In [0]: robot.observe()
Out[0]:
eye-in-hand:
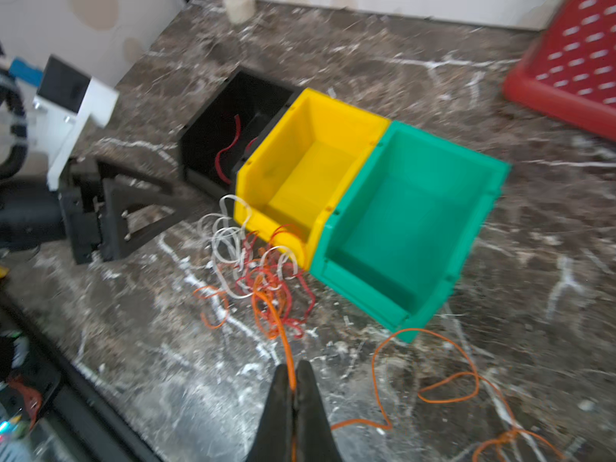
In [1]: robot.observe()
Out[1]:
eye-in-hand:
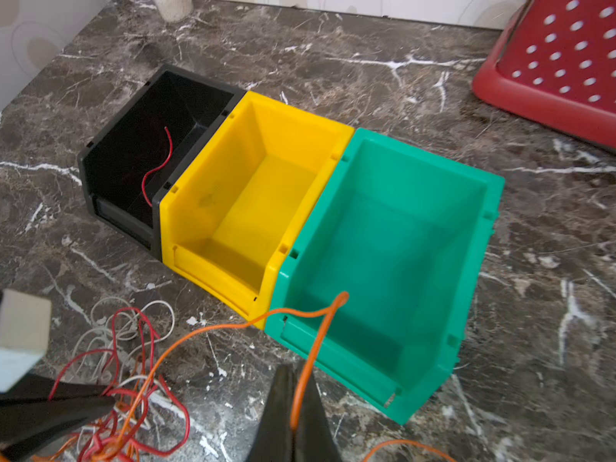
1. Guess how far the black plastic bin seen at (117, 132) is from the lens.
26.4 cm
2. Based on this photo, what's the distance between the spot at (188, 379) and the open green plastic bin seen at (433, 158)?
28.1 cm
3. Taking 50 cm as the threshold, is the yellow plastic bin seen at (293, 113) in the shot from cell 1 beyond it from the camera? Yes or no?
no
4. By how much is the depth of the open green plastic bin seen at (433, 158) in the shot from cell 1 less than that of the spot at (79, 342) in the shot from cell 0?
12.5 cm
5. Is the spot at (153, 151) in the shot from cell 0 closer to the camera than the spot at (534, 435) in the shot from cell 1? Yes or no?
no
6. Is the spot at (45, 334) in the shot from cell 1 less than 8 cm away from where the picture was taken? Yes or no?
no
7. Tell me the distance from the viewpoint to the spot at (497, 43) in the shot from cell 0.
41.6 cm
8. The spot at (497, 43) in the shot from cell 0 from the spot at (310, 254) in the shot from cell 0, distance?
43.3 cm
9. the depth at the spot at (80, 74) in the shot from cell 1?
42.9 cm
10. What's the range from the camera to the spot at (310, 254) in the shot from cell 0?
28.3 cm
